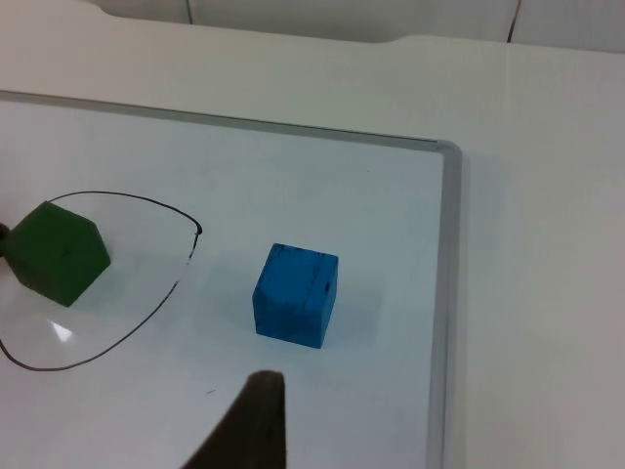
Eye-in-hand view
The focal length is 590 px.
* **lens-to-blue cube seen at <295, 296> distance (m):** 0.39
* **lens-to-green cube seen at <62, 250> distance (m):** 0.42
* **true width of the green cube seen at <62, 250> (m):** 0.07
